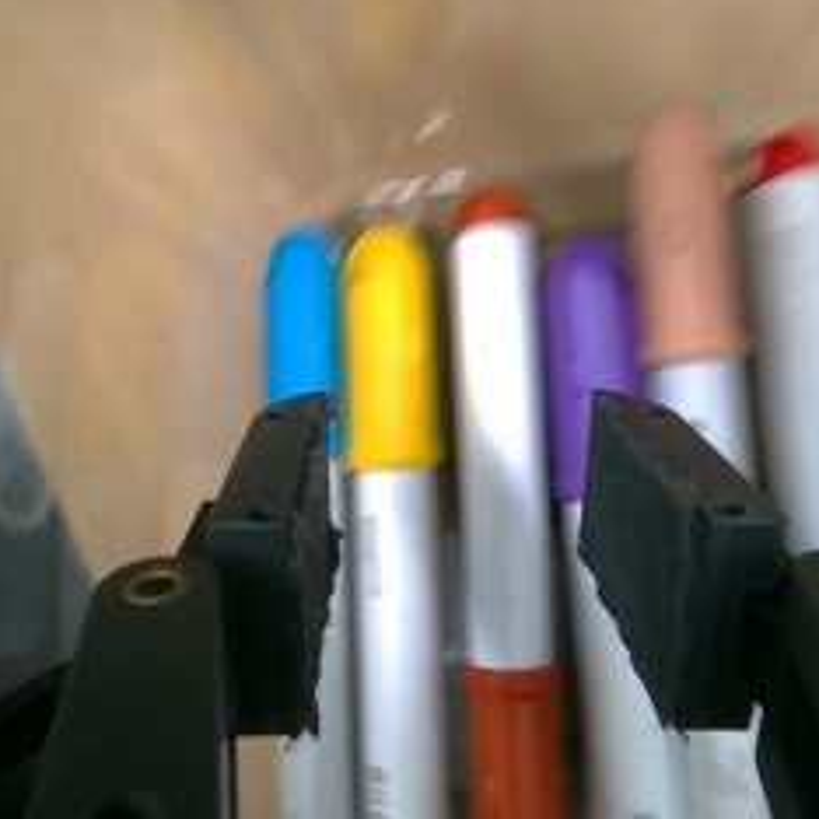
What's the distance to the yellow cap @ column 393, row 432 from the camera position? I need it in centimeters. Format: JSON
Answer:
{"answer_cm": 13.9}
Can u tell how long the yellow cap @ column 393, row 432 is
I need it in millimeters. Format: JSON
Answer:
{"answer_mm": 46}
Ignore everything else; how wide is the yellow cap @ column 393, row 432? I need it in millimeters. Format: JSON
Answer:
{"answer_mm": 16}
